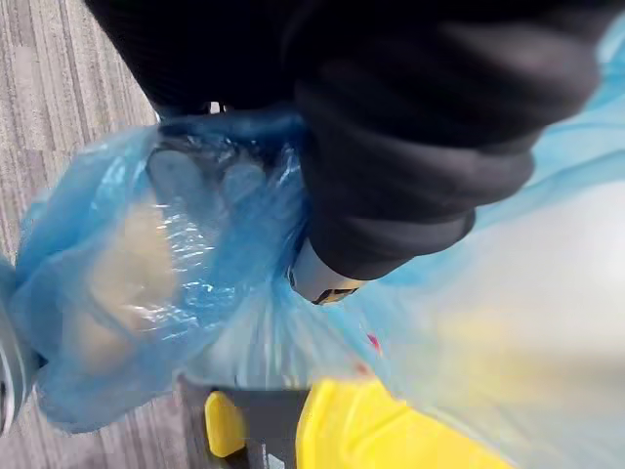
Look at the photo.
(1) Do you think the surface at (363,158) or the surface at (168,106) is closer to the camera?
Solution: surface at (363,158)
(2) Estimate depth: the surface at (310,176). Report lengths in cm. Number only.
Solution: 7.4
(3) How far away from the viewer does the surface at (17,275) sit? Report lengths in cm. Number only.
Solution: 11.3
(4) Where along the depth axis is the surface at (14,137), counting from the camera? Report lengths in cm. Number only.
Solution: 48.0
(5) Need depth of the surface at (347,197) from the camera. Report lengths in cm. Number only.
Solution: 7.1
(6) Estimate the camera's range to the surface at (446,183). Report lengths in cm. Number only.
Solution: 6.3
